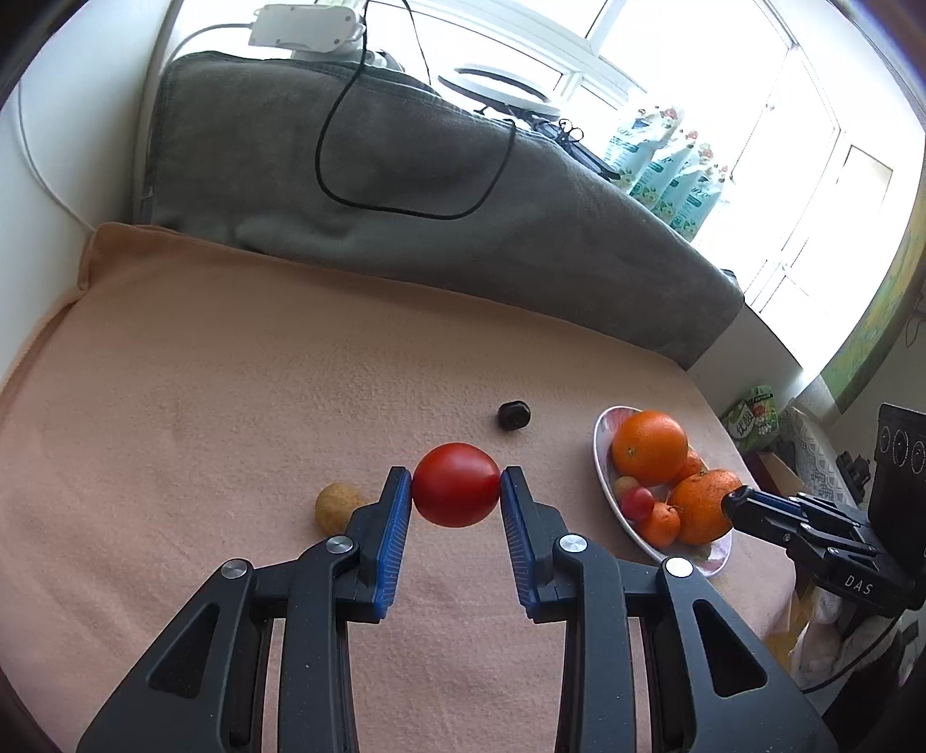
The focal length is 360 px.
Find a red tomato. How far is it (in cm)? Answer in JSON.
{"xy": [455, 482], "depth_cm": 11.8}
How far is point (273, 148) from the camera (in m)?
0.227
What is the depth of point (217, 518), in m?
0.140
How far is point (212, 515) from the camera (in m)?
0.140
